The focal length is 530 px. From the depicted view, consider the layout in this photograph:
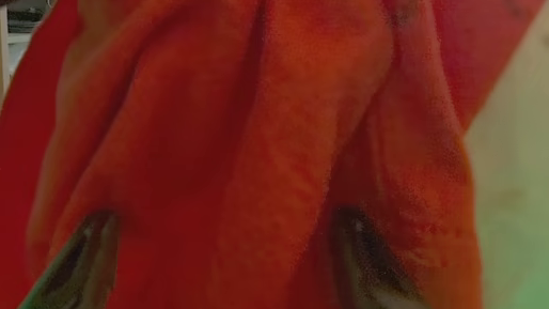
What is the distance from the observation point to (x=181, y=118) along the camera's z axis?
0.109m

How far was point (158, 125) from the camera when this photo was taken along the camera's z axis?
108 mm

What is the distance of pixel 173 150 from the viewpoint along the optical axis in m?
0.111

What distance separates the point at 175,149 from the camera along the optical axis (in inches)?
4.36
